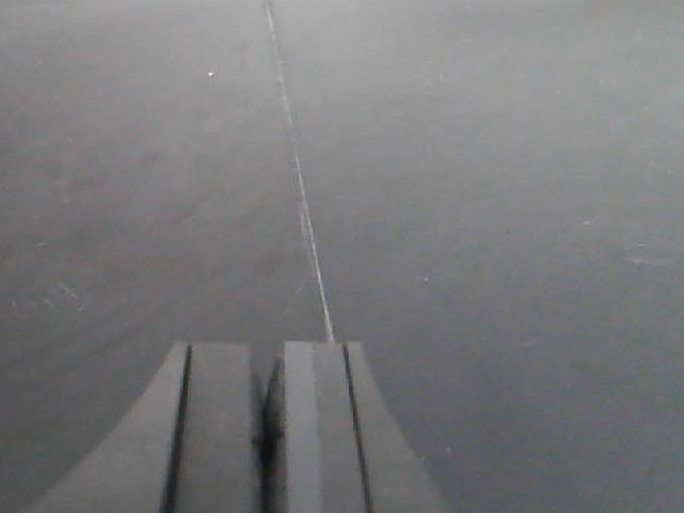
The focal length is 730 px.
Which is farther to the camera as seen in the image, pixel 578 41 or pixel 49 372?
pixel 578 41

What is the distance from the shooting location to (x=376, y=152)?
417 millimetres

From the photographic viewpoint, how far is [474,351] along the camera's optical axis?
0.301 meters

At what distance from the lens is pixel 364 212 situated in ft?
1.225

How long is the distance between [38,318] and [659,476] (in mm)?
247

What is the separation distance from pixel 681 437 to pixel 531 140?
195 millimetres

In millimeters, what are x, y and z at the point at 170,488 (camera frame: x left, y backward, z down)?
(19, -80, 25)

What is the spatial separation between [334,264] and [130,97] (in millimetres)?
221

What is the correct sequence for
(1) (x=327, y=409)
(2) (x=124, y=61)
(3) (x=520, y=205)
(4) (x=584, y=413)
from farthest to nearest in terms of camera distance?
(2) (x=124, y=61) → (3) (x=520, y=205) → (4) (x=584, y=413) → (1) (x=327, y=409)

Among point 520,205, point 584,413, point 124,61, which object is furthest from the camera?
point 124,61

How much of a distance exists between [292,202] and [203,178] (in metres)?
0.056

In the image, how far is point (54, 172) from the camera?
1.330ft

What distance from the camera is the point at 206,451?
3.48 inches

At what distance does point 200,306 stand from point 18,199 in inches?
5.50

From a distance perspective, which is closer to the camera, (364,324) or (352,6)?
(364,324)

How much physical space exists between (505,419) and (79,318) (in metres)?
0.179

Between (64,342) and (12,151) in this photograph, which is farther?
(12,151)

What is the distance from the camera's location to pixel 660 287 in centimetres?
33.4

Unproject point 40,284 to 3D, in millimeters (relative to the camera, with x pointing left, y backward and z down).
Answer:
(139, -332, 13)

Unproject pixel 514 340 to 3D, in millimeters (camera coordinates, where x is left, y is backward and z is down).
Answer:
(-68, -306, 33)

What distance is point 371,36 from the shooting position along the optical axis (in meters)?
0.546

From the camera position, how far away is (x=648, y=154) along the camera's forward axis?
416 mm

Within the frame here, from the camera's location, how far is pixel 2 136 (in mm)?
439
